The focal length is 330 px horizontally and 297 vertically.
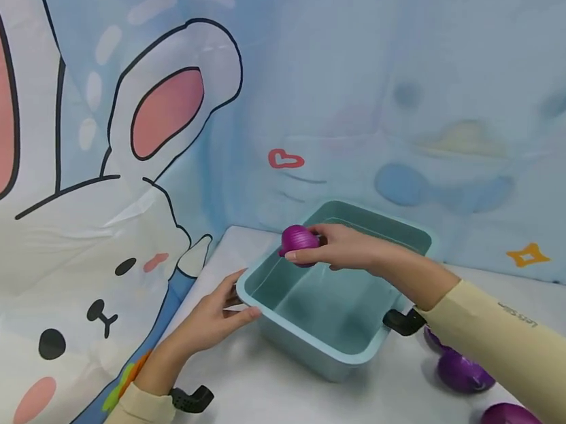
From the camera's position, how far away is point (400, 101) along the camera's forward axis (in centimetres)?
52.5

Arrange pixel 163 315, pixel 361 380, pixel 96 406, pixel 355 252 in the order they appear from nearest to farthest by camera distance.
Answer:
pixel 355 252
pixel 96 406
pixel 361 380
pixel 163 315

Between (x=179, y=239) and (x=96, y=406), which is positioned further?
(x=179, y=239)

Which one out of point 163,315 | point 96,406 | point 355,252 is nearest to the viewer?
point 355,252

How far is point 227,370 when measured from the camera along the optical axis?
0.583 meters

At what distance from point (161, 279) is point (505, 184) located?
0.625m

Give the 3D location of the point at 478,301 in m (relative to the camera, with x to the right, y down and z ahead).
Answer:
(0.201, 0.104, 0.376)

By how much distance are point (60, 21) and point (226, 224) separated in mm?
602

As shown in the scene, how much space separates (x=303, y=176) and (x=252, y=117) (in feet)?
0.554

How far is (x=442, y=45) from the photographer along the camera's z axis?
0.449 meters

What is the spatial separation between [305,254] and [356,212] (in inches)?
9.87

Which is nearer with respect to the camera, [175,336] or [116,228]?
[116,228]

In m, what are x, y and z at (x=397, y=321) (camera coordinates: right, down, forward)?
(0.145, 0.156, 0.453)

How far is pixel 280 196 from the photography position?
29.77 inches

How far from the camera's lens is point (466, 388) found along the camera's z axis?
0.549 m

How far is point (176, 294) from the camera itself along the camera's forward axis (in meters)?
0.688

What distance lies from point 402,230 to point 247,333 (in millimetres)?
365

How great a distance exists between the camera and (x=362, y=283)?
28.53 inches

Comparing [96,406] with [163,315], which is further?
[163,315]

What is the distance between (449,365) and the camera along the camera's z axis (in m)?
0.557

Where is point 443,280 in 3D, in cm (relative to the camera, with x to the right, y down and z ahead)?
(17.5, 8.5, 39.5)

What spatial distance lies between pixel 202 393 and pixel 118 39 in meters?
0.551

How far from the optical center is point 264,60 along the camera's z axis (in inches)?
20.57
